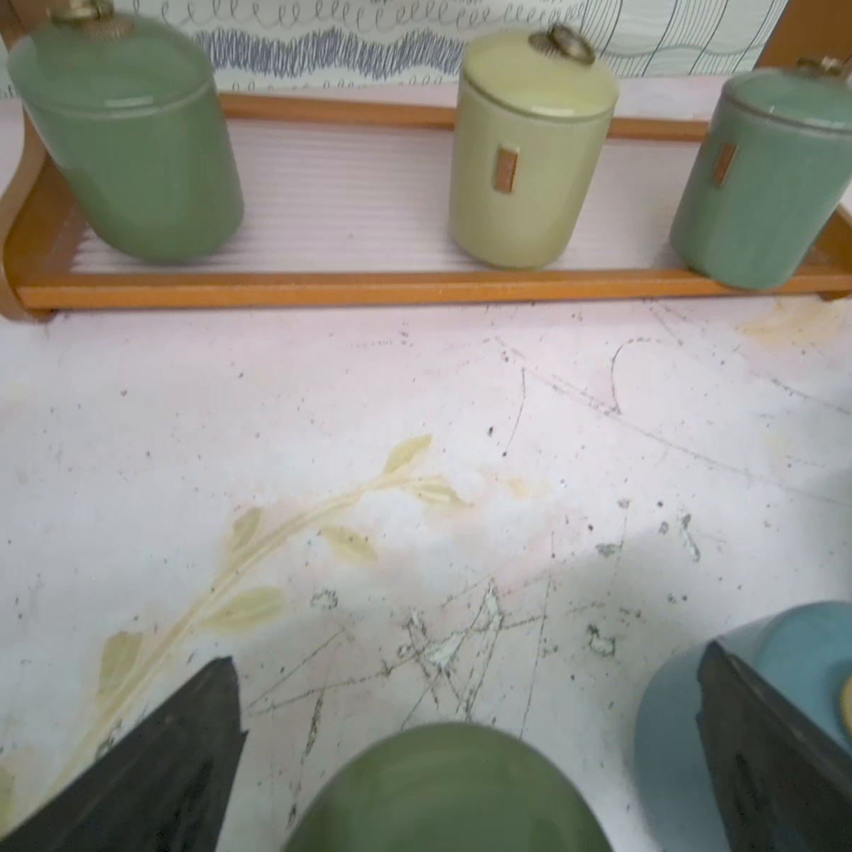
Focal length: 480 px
Q1. My fingers need to get to the tabletop green canister @ (435, 788). Left or right, up or down, forward or back, by how much each?
A1. I'd say 0.3 inches to the left, 0.8 inches down and 0.3 inches back.

